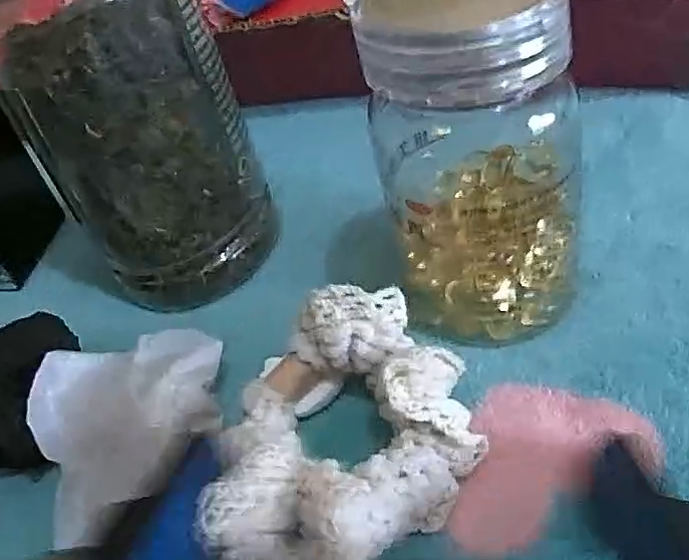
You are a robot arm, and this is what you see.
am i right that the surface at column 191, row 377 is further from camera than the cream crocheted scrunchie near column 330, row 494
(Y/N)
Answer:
Y
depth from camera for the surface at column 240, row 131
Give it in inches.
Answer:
6.6
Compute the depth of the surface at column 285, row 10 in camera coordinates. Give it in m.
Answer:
0.317
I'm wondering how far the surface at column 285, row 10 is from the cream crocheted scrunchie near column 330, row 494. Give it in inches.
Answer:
11.3
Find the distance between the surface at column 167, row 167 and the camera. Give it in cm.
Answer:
15.0
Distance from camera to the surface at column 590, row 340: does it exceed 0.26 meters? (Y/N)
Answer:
N
